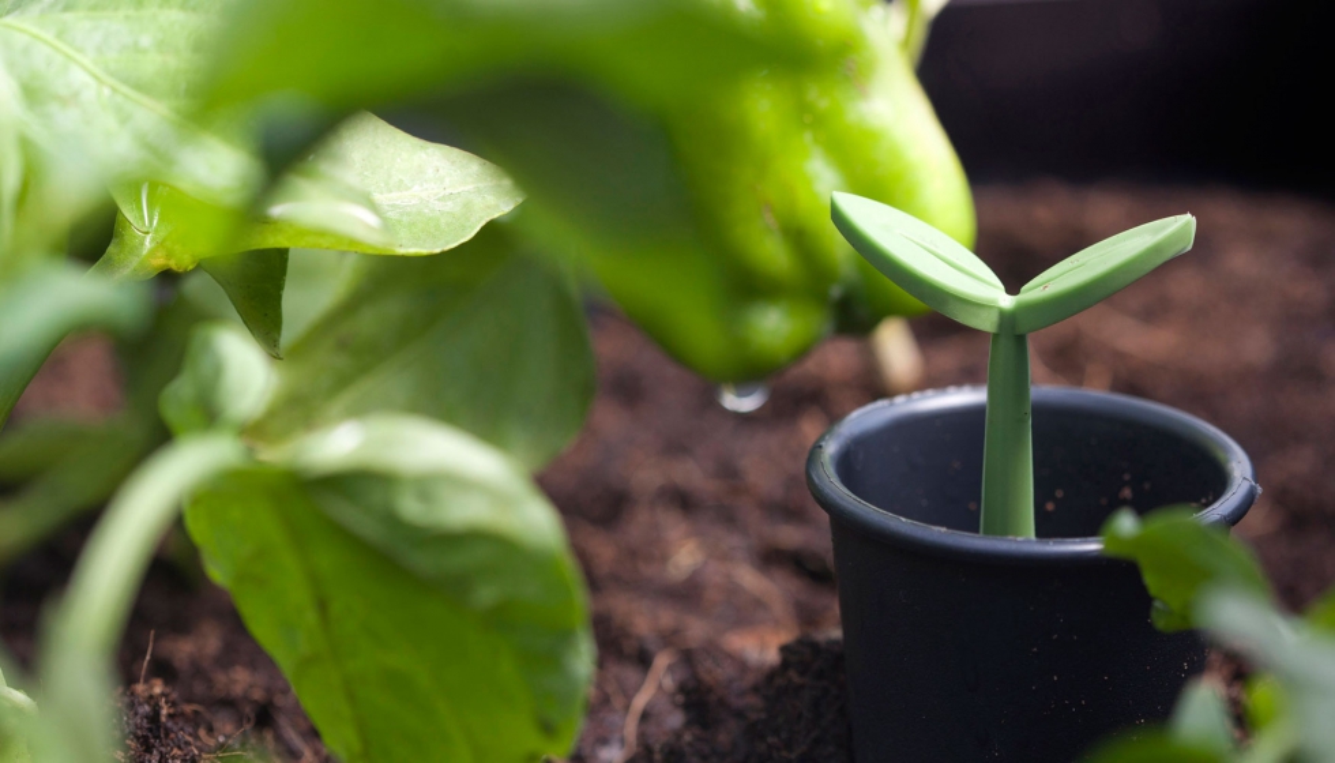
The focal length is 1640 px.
### What's the distance to the pot rim from the camera position?
approximately 10.1 inches

### From this vantage point, how far off is the plastic leaf seen at x=922, y=260?
approximately 10.6 inches

### In terms of distance to the camera, which is greater: the point at x=409, y=647 or the point at x=1087, y=488?
the point at x=1087, y=488

### Along the viewing direction, how far away is the green plastic sprout?
approximately 10.5 inches

### Let me know the depth of the point at x=403, y=173.
approximately 11.2 inches

### Please give distance of the green plastic sprout seen at x=1004, y=319 from the pot rim seen at x=1011, y=545.
approximately 1.4 inches

### What's the range from the camera to the point at x=424, y=602?
approximately 8.8 inches

